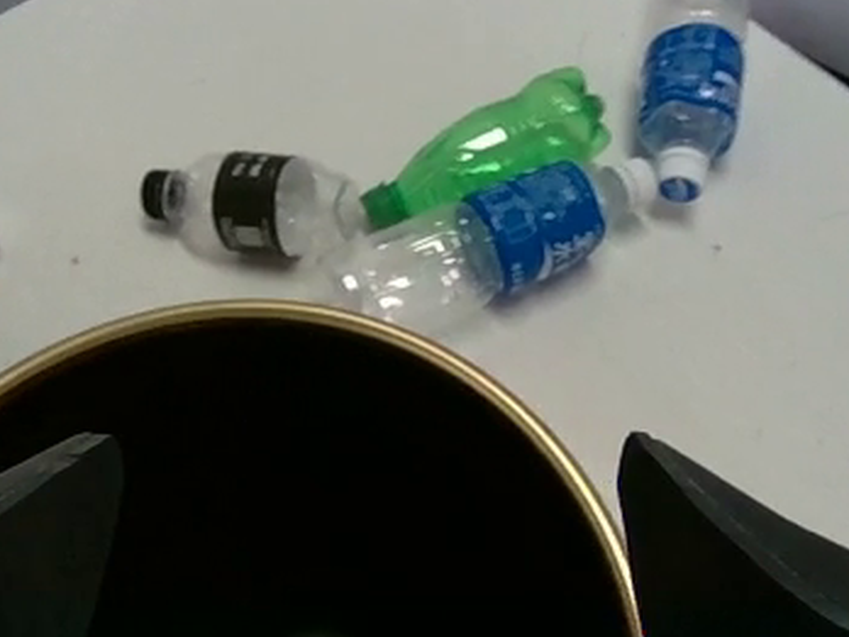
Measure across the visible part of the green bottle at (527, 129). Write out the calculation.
Physical size ≈ 12.9 cm
Edge pixels: (402, 170), (602, 105)
Apparent size = sqrt((602 - 402)^2 + (170 - 105)^2) = 210 px
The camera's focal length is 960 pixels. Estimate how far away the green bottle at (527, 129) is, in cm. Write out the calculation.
Depth = focal length * physical size / apparent size = 960 * 12.9 / 210 = 59.0 cm
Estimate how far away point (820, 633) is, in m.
0.08
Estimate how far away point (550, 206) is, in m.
0.55
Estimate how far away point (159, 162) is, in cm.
65.7
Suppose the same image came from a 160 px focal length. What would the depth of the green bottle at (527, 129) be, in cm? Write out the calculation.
Depth = focal length * physical size / apparent size = 160 * 12.9 / 210 = 9.8 cm
